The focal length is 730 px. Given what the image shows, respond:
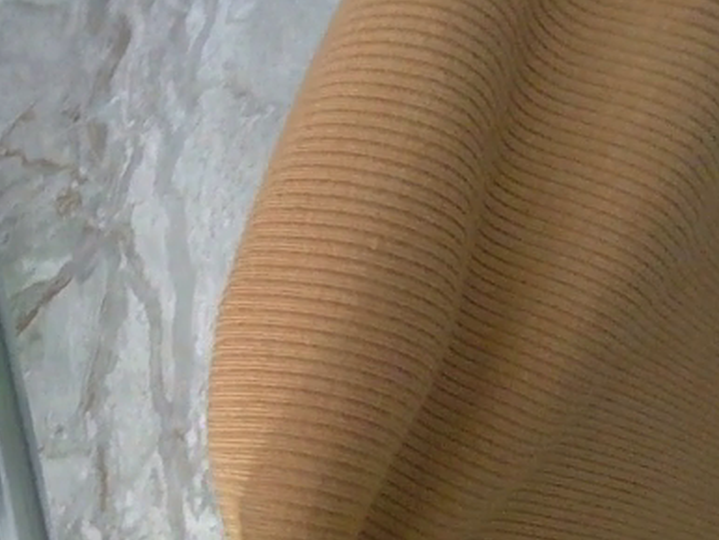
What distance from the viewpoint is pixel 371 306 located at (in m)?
0.072

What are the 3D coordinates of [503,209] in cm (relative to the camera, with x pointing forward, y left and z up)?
(9.1, -1.7, 0.7)

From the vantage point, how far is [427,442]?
86mm

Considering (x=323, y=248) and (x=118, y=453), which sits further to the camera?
(x=118, y=453)

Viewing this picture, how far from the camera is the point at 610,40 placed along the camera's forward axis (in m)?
0.096

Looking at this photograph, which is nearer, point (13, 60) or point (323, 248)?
point (323, 248)

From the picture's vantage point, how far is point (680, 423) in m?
0.120

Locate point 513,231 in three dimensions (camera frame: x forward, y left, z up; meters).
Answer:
(0.092, -0.018, 0.004)

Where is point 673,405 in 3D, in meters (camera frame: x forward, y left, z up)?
(0.118, -0.049, -0.021)

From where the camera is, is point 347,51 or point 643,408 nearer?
point 347,51

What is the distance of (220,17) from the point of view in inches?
14.48

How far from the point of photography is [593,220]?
0.309 feet

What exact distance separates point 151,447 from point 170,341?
45 millimetres

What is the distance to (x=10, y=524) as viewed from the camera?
11.70 inches

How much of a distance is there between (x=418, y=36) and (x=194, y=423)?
0.225 m

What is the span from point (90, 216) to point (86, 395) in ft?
0.314

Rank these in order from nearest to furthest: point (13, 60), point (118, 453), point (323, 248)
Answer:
point (323, 248), point (118, 453), point (13, 60)

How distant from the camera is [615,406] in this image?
109mm

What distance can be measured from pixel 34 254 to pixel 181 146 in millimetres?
101

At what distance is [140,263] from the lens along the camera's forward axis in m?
0.325

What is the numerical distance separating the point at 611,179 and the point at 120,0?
1.290 ft

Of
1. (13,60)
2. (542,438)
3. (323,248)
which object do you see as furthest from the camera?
(13,60)
